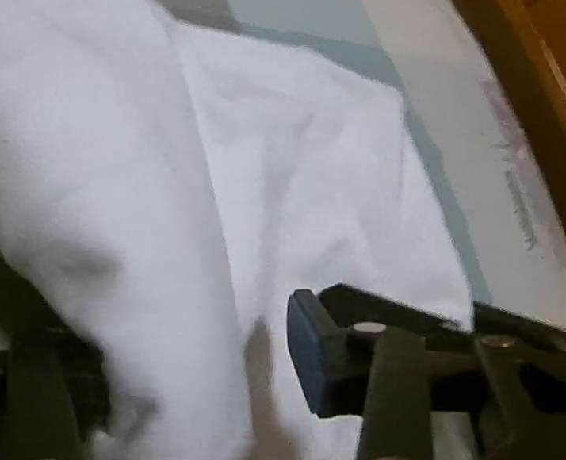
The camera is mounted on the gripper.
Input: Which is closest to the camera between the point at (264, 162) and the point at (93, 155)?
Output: the point at (93, 155)
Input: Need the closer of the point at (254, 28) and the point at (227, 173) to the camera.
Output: the point at (227, 173)
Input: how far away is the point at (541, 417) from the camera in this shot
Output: 2.9 in
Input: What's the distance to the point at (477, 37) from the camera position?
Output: 27.9 in
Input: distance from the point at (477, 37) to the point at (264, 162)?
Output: 24.5 in
